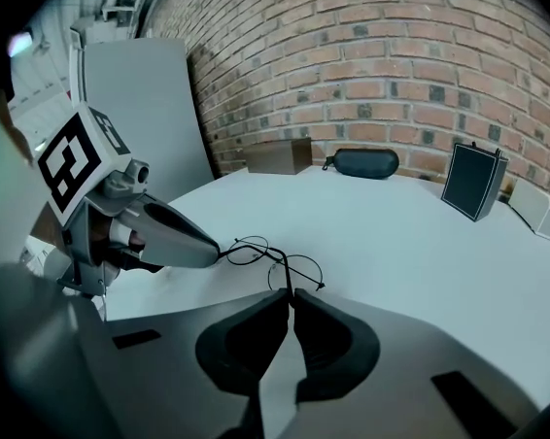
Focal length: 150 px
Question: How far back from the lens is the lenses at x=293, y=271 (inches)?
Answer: 6.3in.

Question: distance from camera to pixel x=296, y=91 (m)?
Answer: Somewhere near 0.374m.

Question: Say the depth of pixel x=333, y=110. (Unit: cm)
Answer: Approximately 34.6cm.

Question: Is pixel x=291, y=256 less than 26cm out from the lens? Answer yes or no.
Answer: yes

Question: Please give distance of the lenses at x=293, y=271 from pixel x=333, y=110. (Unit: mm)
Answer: 447mm

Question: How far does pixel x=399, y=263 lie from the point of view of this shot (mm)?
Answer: 127mm from the camera.

